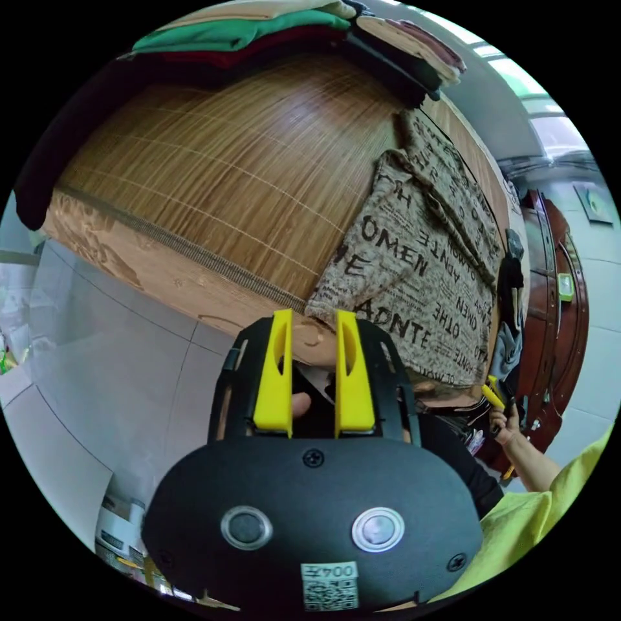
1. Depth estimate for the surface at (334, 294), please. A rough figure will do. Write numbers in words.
Nineteen centimetres
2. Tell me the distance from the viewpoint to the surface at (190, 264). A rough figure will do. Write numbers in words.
Fifteen centimetres
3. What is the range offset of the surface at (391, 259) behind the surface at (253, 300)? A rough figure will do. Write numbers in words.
Five centimetres
